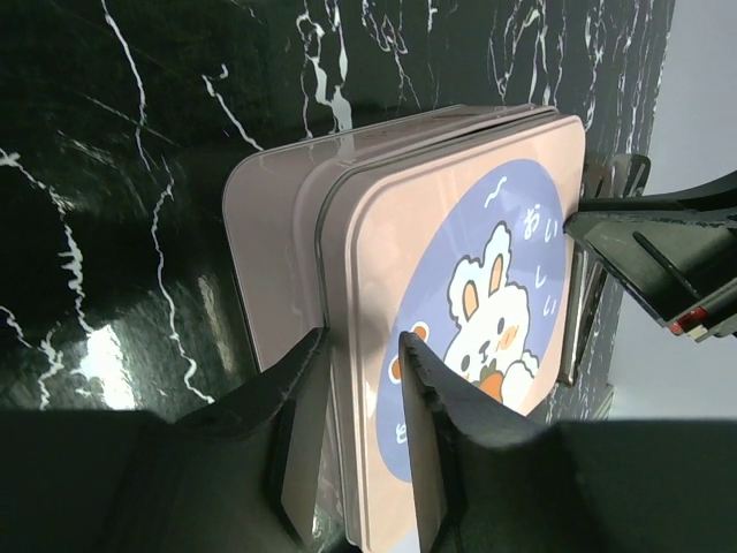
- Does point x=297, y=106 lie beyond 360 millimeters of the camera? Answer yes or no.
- No
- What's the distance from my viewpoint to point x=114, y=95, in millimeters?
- 136 millimeters
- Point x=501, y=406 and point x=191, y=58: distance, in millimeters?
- 146 millimeters
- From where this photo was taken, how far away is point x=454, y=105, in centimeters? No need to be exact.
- 26 centimeters
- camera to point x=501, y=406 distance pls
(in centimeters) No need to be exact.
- 8 centimeters
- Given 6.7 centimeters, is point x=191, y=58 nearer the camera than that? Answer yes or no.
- No
